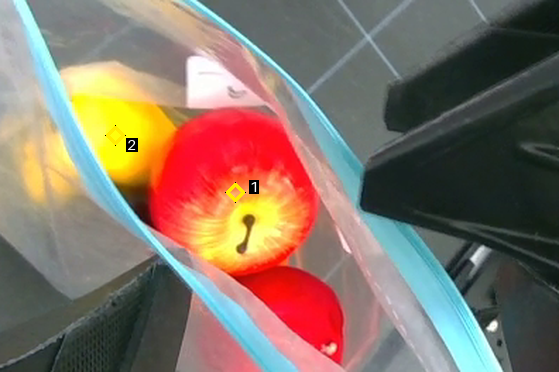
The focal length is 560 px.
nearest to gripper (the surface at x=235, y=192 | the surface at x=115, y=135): the surface at x=235, y=192
